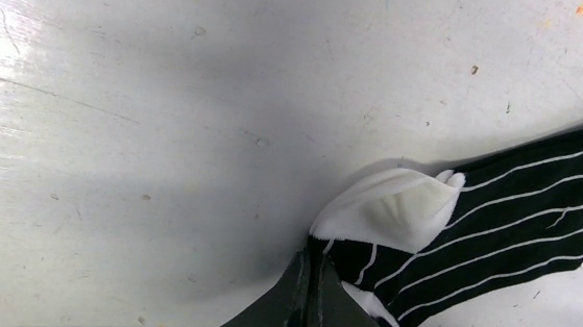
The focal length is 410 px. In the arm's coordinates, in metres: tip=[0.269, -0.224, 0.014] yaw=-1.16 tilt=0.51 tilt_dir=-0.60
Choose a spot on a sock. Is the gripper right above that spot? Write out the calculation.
Sock: pixel (424, 243)
Going straight down, the gripper lands at: (308, 250)
Offset right in the image ≈ 0.044 m
Offset up in the image ≈ -0.002 m
Image right, in the arm's axes = (cos(yaw), sin(yaw)) = (cos(-1.16), sin(-1.16)) = (0.399, -0.917)
Image up, in the arm's axes = (-sin(yaw), cos(yaw)) = (0.917, 0.399)
Move = offset right × image right + offset up × image up = 0.044 × (0.399, -0.917) + (-0.002) × (0.917, 0.399) = (0.016, -0.041) m
New position = tip + move = (0.269, -0.224) + (0.016, -0.041) = (0.285, -0.265) m
Distance to move = √(0.016² + (-0.041)²) = 0.044 m
Lined up (within 0.02 m)? 0.044 ≥ 0.02, so no
